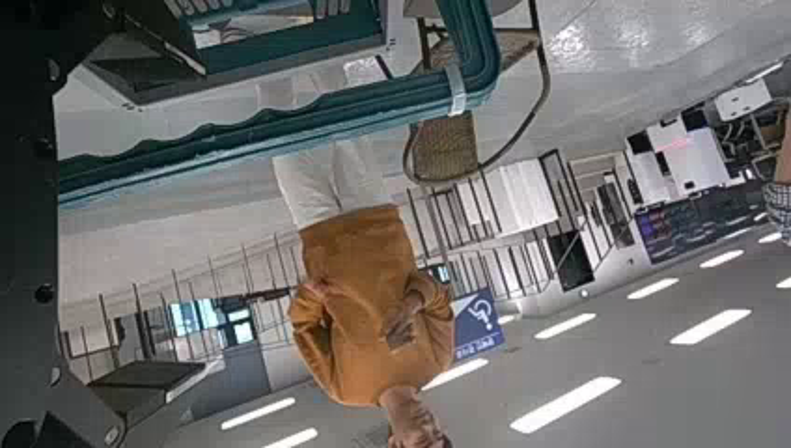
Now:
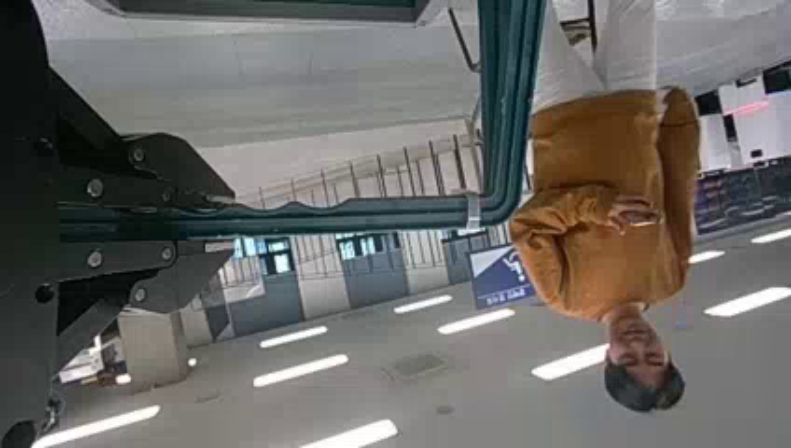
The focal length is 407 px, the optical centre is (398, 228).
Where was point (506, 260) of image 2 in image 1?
[471, 309]
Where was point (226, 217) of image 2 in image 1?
moved
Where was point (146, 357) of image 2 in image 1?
out of view
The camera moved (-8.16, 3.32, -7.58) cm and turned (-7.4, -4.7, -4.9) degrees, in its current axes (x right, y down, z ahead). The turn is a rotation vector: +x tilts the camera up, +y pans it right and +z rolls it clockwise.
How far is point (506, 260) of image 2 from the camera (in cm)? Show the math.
Same point in image 1: (471, 309)
Lens distortion: small
Corrected for the turn = (471, 309) rotated by (7.4, 4.7, 4.9) degrees = (499, 264)
Parallax in x = 499 − 506 = -7 px, too small to triangulate
Depth by eye ≈ 397.6 cm
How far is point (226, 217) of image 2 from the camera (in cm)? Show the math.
Same point in image 1: it moved, so can't triangulate
Depth by eye ≈ 16.5 cm
